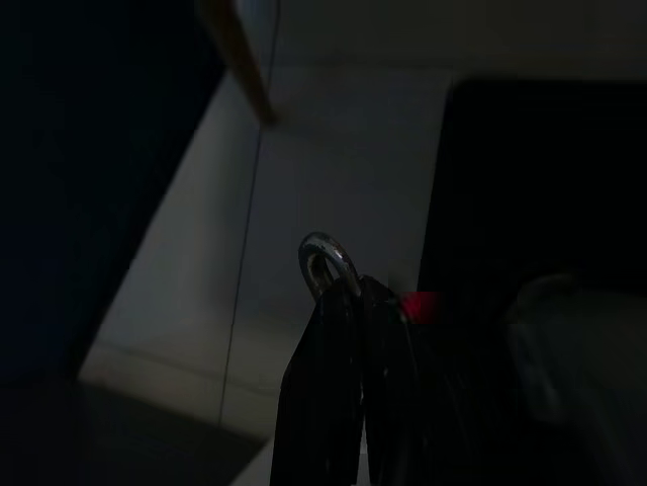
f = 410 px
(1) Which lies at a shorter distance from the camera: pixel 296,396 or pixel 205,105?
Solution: pixel 296,396
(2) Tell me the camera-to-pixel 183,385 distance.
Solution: approximately 73.4cm
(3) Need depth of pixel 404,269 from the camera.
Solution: approximately 60.8cm
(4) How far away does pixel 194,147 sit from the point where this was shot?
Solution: approximately 73.1cm
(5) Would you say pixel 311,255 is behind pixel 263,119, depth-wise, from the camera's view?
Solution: no
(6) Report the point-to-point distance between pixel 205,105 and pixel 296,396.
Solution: approximately 74.9cm
